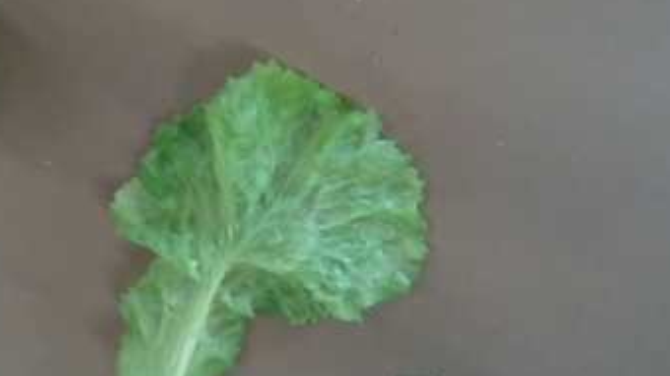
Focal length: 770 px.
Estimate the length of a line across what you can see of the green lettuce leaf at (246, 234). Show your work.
True size ≈ 13.5 cm
Endpoints: (124, 319), (383, 140)
Size in the image = √((383 - 124)² + (319 - 140)²) = 315 px
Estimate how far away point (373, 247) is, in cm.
30.3
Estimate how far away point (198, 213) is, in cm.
30.7
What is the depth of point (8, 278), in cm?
35.6
